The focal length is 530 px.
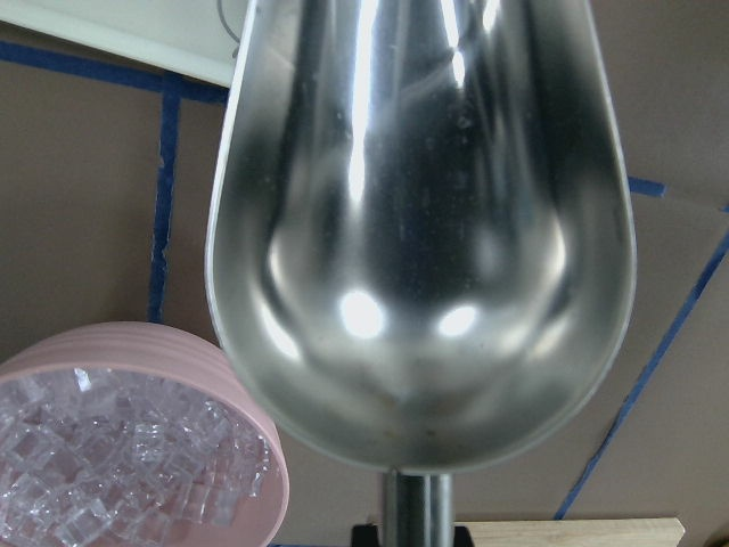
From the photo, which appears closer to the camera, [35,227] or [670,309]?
[35,227]

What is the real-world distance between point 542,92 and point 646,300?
0.312 m

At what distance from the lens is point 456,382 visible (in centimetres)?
13.0

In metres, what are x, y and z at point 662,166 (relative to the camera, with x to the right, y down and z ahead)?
(0.199, -0.071, 0.354)

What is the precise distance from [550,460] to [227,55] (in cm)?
43.1

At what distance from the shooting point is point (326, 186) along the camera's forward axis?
146mm

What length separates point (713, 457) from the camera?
51.6 cm

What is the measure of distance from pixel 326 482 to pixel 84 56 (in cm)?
36.8

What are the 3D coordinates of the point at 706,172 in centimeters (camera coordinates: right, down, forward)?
(23.4, -6.8, 36.1)

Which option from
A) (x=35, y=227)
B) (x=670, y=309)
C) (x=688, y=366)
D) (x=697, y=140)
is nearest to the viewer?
(x=35, y=227)

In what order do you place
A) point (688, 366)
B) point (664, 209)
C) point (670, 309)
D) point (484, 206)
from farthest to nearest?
point (688, 366) → point (670, 309) → point (664, 209) → point (484, 206)

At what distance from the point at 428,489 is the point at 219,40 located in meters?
0.253

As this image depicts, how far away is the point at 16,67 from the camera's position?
27.6 centimetres

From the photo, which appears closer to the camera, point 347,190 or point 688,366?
point 347,190

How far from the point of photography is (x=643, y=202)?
365 mm

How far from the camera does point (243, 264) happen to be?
0.139m

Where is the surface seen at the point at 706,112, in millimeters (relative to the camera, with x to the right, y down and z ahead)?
(220, -103, 339)

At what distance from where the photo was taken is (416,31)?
0.486 feet

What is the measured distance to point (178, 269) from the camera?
344mm

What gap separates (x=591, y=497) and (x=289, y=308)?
0.502 meters

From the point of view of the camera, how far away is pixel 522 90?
15.3cm

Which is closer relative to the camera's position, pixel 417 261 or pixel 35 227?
pixel 417 261

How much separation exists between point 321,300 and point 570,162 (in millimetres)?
82
